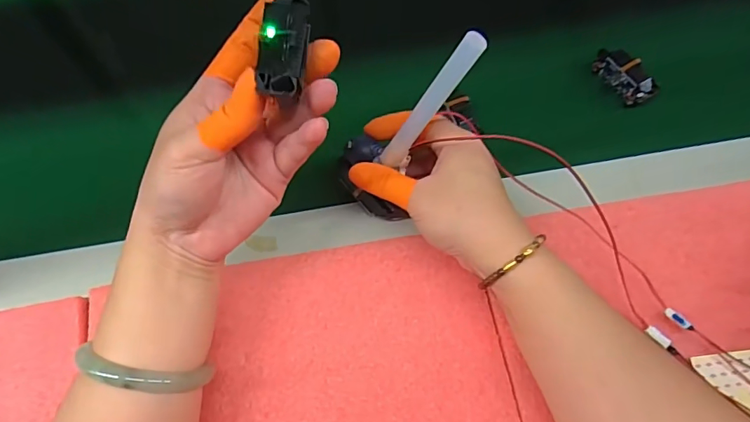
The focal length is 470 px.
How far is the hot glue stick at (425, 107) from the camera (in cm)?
26.1
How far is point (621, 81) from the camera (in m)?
0.367
